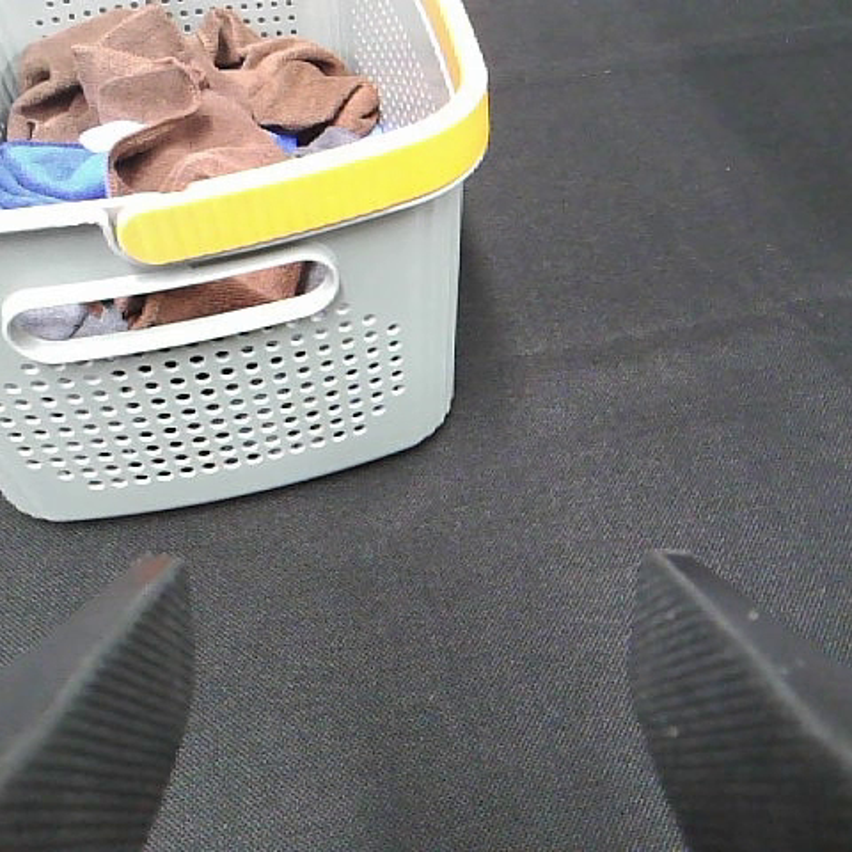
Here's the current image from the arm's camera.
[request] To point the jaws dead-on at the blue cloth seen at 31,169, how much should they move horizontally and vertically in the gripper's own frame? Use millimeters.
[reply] left by 203 mm and up by 12 mm
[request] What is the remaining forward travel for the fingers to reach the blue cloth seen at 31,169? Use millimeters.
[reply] 400 mm
